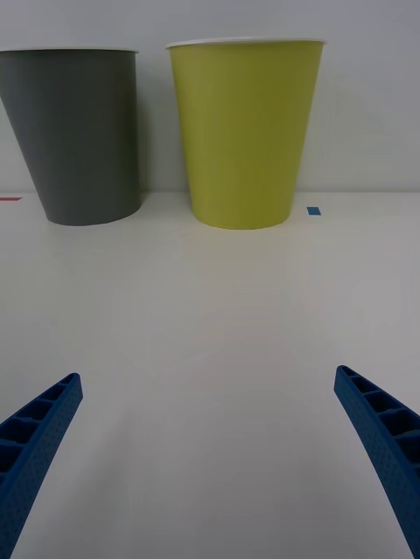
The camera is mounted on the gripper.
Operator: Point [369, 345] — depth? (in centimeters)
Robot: 28.6
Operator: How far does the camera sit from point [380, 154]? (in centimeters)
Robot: 59.9
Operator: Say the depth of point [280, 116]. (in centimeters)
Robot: 41.2
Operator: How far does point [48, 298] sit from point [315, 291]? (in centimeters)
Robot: 27.9
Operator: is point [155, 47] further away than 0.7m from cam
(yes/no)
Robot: No.
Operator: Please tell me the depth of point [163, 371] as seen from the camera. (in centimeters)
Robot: 26.7
